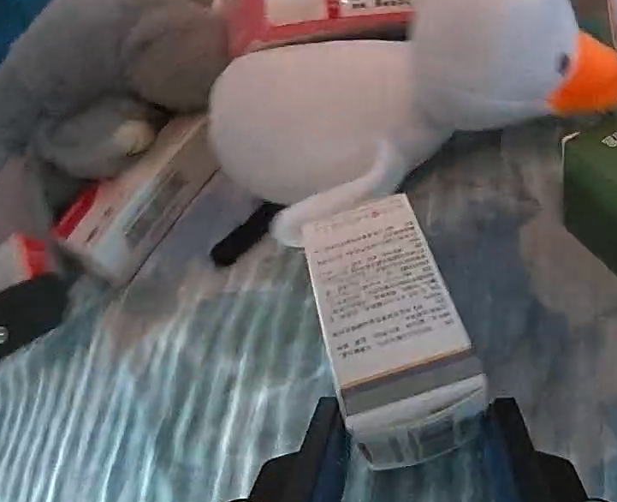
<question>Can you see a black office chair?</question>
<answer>no</answer>
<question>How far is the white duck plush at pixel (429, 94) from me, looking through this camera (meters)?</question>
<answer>0.139 meters</answer>
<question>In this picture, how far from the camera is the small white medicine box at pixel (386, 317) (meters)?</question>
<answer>0.116 meters</answer>
